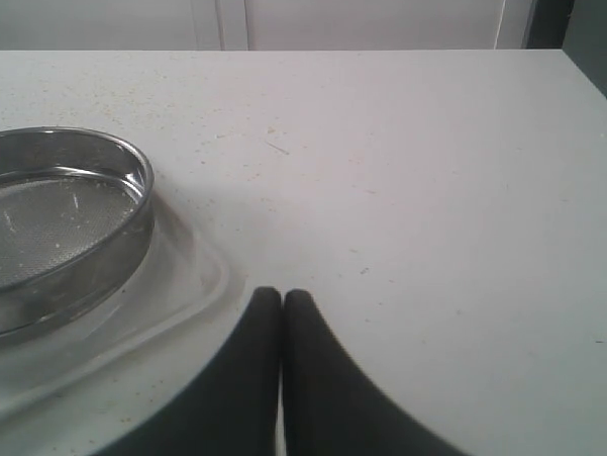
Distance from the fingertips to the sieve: 0.334 metres.
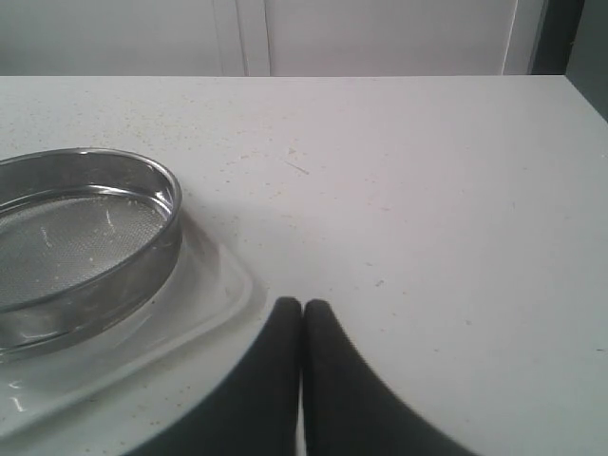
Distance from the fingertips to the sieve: 0.330 metres.
